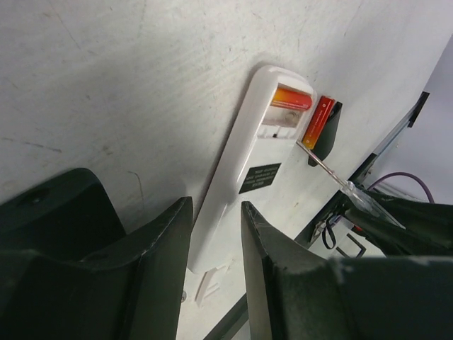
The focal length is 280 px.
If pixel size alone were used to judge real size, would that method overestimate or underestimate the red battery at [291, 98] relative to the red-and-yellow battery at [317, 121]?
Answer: overestimate
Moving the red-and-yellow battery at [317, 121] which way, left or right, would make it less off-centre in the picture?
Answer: left
